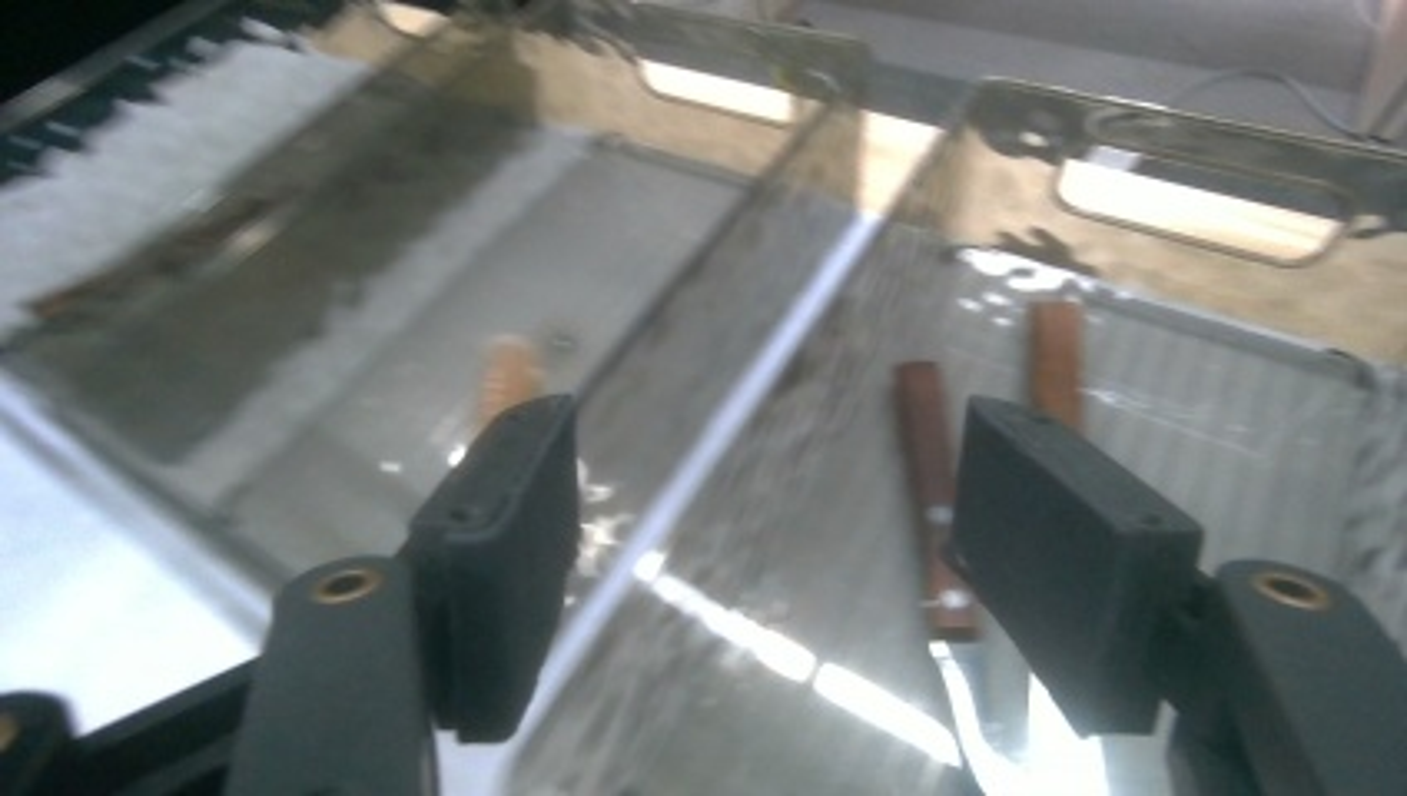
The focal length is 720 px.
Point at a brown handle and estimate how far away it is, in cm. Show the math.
Location: (930, 482)
Opposite edges: (915, 361), (954, 637)
Apparent size = √((954 - 915)² + (637 - 361)²) = 279 px
Actual size ≈ 9.4 cm
Depth = focal length · actual size / apparent size = 720 · 9.4 / 279 = 24.3 cm
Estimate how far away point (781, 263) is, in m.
0.270
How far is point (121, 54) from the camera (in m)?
0.348
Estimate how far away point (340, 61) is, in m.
0.438
